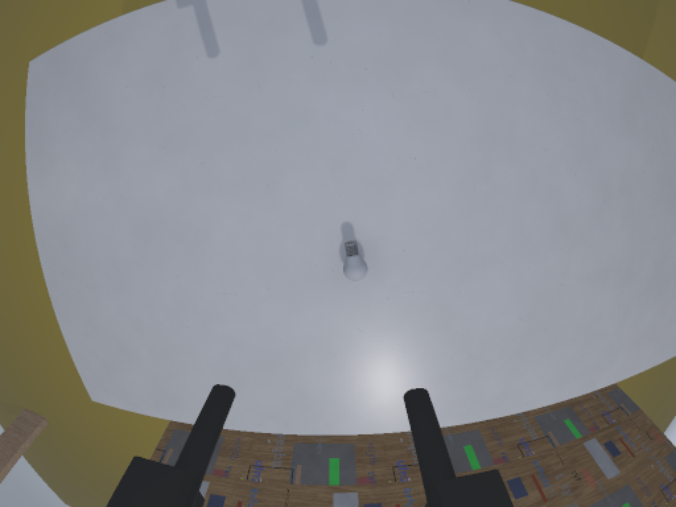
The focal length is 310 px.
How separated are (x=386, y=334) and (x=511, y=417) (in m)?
0.61

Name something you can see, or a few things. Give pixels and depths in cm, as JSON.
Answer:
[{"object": "bulb", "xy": [354, 263], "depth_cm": 28.0}]

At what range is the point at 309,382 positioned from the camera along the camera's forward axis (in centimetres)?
34.5

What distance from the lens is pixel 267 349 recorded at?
0.33 metres

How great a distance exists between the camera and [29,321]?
1.28 meters

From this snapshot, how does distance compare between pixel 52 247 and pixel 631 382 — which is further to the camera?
pixel 631 382

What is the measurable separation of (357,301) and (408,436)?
52.1cm

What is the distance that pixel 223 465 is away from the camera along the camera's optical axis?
538 mm

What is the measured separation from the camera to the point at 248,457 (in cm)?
56.9

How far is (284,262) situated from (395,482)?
0.54 m

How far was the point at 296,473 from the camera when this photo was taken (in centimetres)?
53.7

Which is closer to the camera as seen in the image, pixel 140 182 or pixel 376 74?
pixel 376 74

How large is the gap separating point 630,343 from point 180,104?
740 millimetres

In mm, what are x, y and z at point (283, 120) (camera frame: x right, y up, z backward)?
(-50, 120, -260)

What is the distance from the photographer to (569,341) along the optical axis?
34.1 cm

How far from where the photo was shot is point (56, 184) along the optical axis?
10.52 inches

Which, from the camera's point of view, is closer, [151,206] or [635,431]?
[151,206]

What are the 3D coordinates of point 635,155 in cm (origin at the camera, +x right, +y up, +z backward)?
(39.9, 13.2, -26.2)
